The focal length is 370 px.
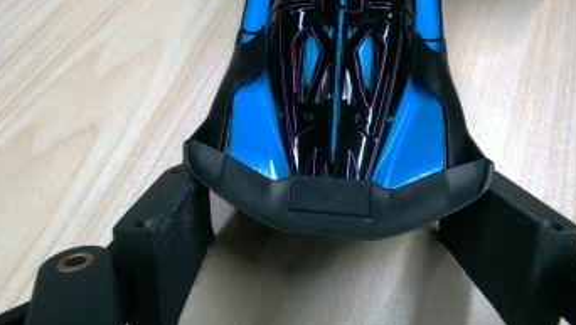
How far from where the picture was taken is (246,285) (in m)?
0.10

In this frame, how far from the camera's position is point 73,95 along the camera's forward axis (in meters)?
0.14

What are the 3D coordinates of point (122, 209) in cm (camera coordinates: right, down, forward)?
(-5.2, 1.5, 11.5)

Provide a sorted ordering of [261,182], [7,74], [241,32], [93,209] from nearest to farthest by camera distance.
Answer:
1. [261,182]
2. [241,32]
3. [93,209]
4. [7,74]

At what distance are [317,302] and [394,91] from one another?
5.9 centimetres

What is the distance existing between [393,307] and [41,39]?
0.17 m

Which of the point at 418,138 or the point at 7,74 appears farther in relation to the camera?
the point at 7,74

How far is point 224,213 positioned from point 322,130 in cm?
4.9

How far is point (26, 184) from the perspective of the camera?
121 mm

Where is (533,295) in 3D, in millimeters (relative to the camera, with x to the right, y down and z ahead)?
(44, 24, 65)

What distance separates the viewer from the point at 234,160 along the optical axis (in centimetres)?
7.4

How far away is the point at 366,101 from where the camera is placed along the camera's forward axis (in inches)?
3.12

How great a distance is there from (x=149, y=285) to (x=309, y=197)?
0.03 metres

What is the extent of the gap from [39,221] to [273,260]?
75mm

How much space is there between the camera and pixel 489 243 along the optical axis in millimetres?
74

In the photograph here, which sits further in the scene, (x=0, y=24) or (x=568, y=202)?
(x=0, y=24)

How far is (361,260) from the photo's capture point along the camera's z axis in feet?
0.34

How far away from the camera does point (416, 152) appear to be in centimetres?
7.4

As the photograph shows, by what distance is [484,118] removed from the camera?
0.12 meters

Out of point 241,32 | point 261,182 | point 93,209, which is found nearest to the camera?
point 261,182

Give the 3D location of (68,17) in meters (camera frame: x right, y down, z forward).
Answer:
(-0.093, -0.061, 0.155)

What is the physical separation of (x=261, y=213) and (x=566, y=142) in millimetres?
107
